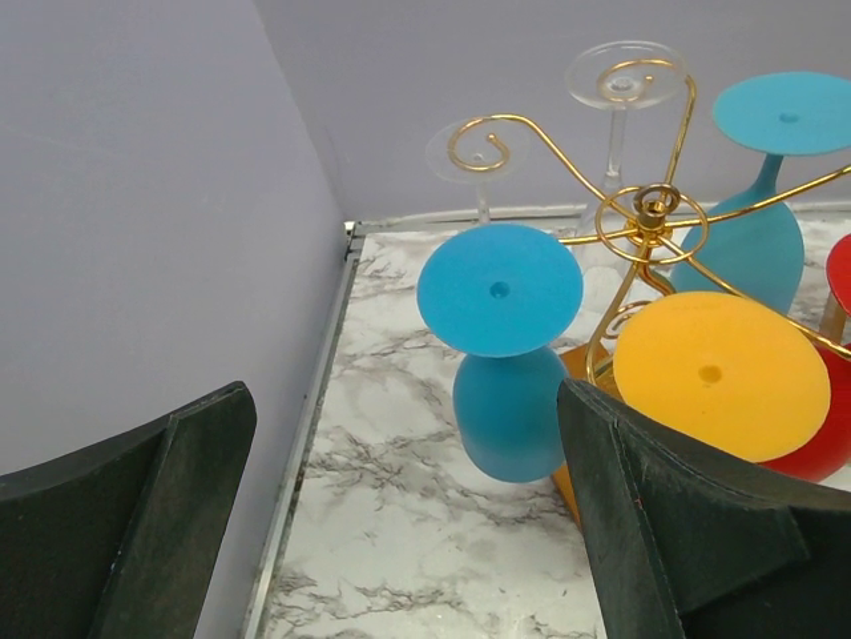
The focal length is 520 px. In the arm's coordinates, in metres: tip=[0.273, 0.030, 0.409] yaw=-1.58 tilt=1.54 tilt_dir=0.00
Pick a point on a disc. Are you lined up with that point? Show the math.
Disc: at (500, 286)
Where the gripper would land if lowered straight down: (489, 620)
Error right in the picture ≈ 0.032 m
Error up in the picture ≈ 0.087 m
Picture right, in the arm's axes = (cos(yaw), sin(yaw)) = (cos(-1.58), sin(-1.58)) = (-0.009, -1.000)
Picture up, in the arm's axes = (-sin(yaw), cos(yaw)) = (1.000, -0.009)
Move = error right × picture right + error up × picture up = 0.032 × (-0.009, -1.000) + 0.087 × (1.000, -0.009) = (0.087, -0.033) m
Target = tip + move = (0.273, 0.030) + (0.087, -0.033) = (0.360, -0.003) m
Length of the move = √(0.087² + (-0.033)²) = 0.093 m
Lined up (within 0.02 m)? 0.093 ≥ 0.02, so no
